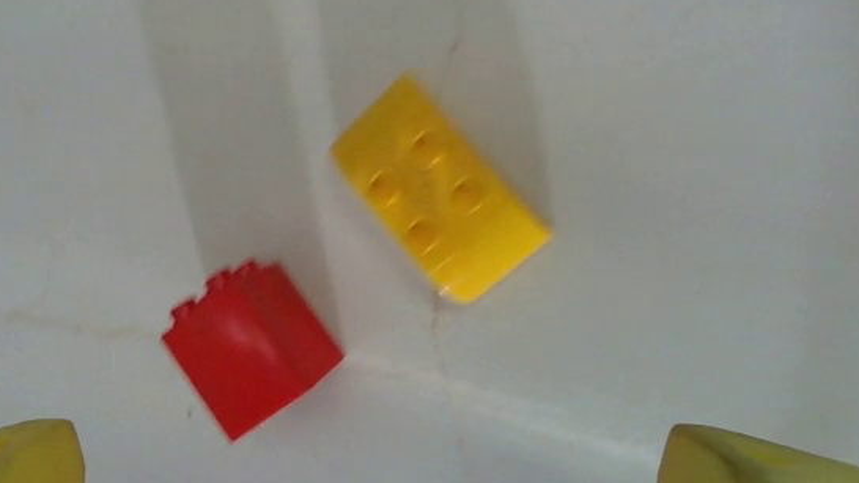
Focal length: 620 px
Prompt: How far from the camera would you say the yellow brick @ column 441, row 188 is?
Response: 0.163 m

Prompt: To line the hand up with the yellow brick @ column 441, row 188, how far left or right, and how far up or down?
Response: 0.018 m right, 0.009 m up

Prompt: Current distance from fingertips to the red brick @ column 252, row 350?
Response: 0.089 m

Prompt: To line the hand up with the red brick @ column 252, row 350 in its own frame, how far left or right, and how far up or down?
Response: 0.034 m left, 0.037 m down

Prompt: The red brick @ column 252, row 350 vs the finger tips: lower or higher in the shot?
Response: higher

